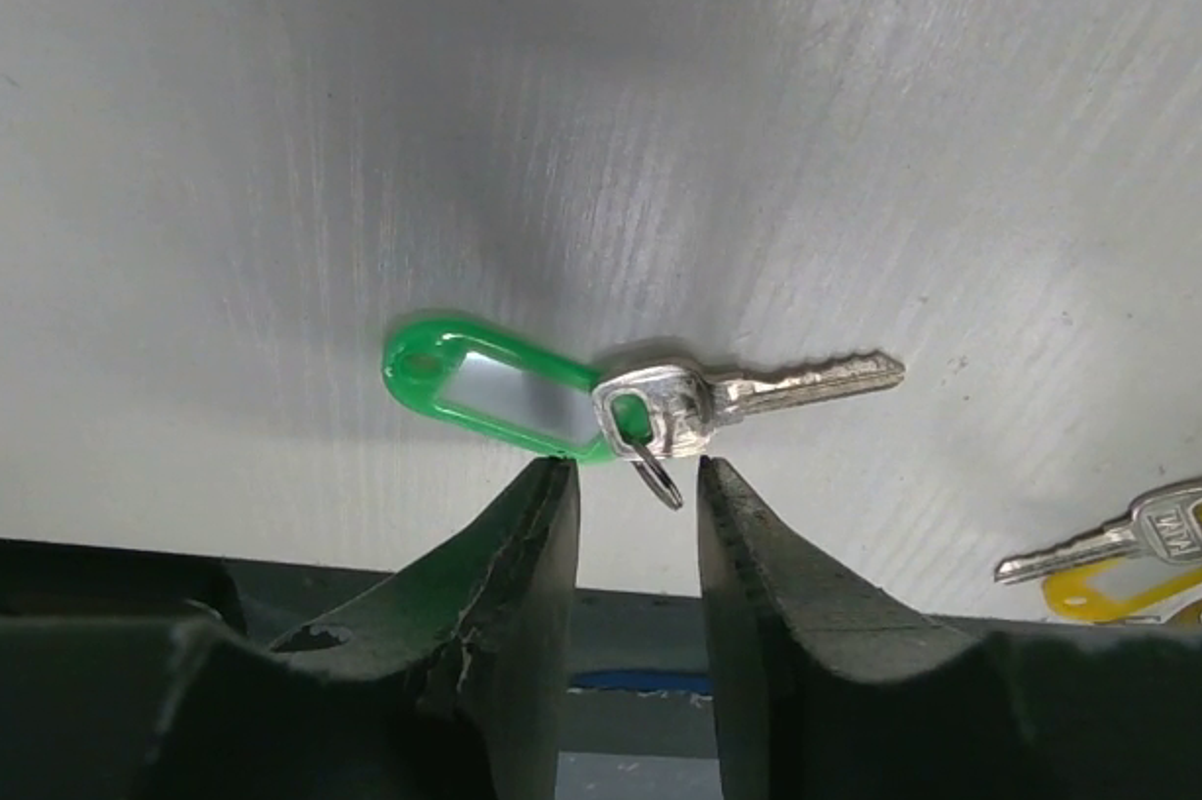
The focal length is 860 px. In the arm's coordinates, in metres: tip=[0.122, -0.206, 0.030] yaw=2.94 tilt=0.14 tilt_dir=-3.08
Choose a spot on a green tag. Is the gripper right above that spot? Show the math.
Green tag: at (467, 375)
Where the gripper would land: (630, 446)
Error right in the picture ~ -0.027 m
Error up in the picture ~ 0.017 m
Picture right, in the arm's axes = (cos(yaw), sin(yaw)) = (cos(2.94), sin(2.94)) = (-0.980, 0.200)
Picture up, in the arm's axes = (-sin(yaw), cos(yaw)) = (-0.200, -0.980)
Move = error right * picture right + error up * picture up = -0.027 * (-0.980, 0.200) + 0.017 * (-0.200, -0.980) = (0.023, -0.022) m
Goal = tip + move = (0.122, -0.206) + (0.023, -0.022) = (0.145, -0.228) m
Distance to move = sqrt(0.023**2 + (-0.022)**2) = 0.032 m
Lined up (within 0.02 m)? 0.032 >= 0.02, so no
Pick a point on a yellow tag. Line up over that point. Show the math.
Yellow tag: at (1101, 591)
Where the gripper would land: (630, 446)
Error right in the picture ~ 0.109 m
Error up in the picture ~ -0.060 m
Picture right, in the arm's axes = (cos(yaw), sin(yaw)) = (cos(2.94), sin(2.94)) = (-0.980, 0.200)
Picture up, in the arm's axes = (-sin(yaw), cos(yaw)) = (-0.200, -0.980)
Move = error right * picture right + error up * picture up = 0.109 * (-0.980, 0.200) + (-0.060) * (-0.200, -0.980) = (-0.095, 0.081) m
Goal = tip + move = (0.122, -0.206) + (-0.095, 0.081) = (0.027, -0.125) m
Distance to move = sqrt((-0.095)**2 + 0.081**2) = 0.125 m
Lined up before the move (within 0.02 m)? 0.125 >= 0.02, so no
